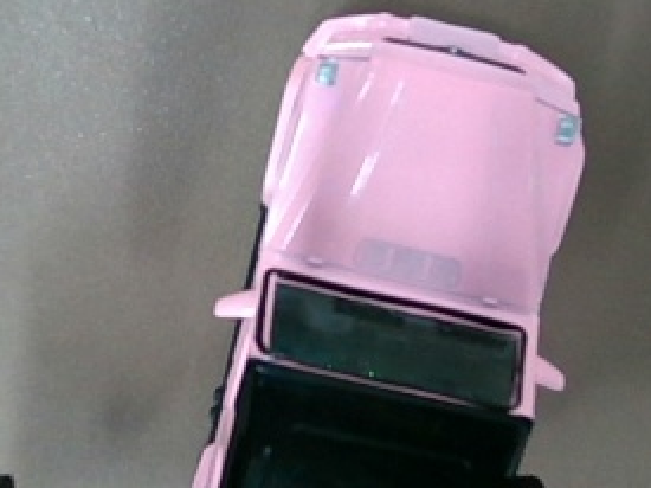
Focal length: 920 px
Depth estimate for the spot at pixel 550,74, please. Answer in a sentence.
The spot at pixel 550,74 appears at a camera distance of 14.9cm.
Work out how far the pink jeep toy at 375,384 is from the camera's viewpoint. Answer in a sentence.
The pink jeep toy at 375,384 sits 13.4cm from the camera.
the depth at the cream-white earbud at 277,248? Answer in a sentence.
No cream-white earbud in view, so I can't say.
